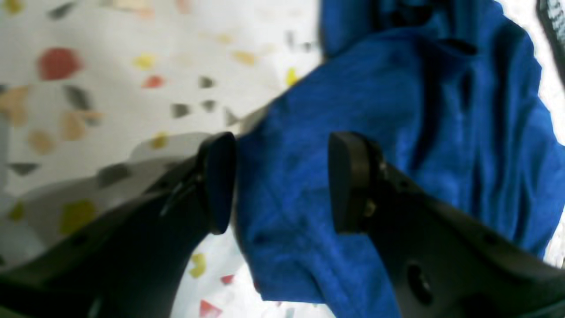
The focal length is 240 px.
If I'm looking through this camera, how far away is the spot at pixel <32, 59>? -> 88 mm.
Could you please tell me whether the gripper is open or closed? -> It looks open.
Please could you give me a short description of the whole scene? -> A piece of dark blue fabric lies folded and rumpled on a pale surface with colourful flecks. Two dark gripper fingers reach in from the bottom of the view, close to the fabric.
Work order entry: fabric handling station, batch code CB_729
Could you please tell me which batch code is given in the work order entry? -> The batch code is CB_729.
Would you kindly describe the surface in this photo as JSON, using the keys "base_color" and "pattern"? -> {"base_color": "off-white", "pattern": "multicoloured speckles"}
